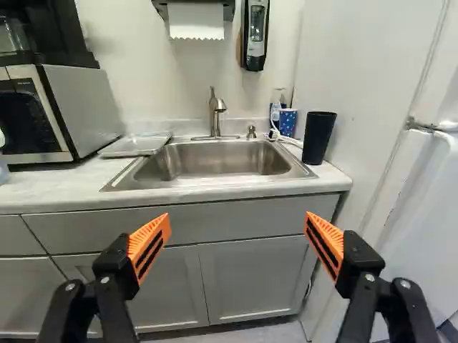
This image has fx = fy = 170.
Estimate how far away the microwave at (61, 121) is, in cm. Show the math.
True size ≈ 31.1 cm
Opposite edges: (61, 66), (61, 161)
Size in pixels = 161 - 66 = 95 px
Depth = focal length * true size / size in pixels = 170 * 31.1 / 95 = 55.7 cm
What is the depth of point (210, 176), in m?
0.929
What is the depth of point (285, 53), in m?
0.855
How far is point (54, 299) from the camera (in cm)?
9.2
